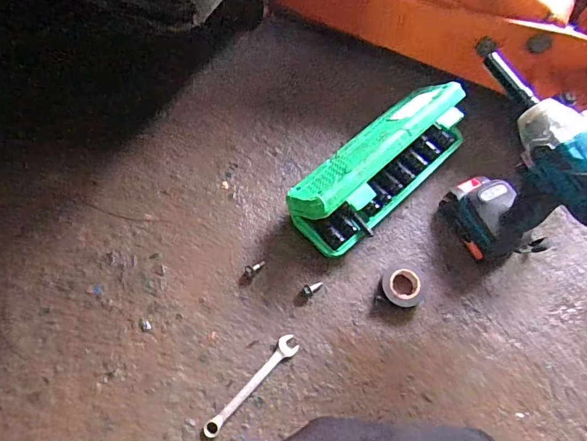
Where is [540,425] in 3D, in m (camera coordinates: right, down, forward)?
(0.302, 0.251, 0.516)

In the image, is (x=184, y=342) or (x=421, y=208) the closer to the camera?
(x=184, y=342)

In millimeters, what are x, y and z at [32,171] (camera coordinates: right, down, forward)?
(-382, -72, 620)

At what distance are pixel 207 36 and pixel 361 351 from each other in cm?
55.0

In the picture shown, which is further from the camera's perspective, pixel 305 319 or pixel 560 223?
pixel 560 223

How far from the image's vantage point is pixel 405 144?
0.539 meters

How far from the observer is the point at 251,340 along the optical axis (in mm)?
544

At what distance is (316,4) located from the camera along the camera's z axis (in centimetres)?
70.1

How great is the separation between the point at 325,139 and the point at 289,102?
0.095 metres

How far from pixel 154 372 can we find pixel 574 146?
0.525m

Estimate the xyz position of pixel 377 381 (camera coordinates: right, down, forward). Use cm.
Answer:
(10.6, 20.2, 53.1)

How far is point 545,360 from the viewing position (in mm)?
545

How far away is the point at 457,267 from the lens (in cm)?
58.6

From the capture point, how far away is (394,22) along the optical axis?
653 millimetres

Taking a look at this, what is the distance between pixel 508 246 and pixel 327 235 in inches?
9.55

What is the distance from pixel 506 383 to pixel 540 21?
1.587 feet

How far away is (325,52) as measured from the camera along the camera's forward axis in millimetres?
719

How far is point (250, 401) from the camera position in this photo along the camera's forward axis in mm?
514

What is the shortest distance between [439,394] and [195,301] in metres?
0.330

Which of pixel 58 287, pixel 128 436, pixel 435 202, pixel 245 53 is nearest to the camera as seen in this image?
pixel 128 436

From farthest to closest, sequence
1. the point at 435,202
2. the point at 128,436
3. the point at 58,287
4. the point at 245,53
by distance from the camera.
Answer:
1. the point at 245,53
2. the point at 435,202
3. the point at 58,287
4. the point at 128,436

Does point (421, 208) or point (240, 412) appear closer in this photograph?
point (240, 412)

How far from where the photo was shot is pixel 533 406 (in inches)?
20.65
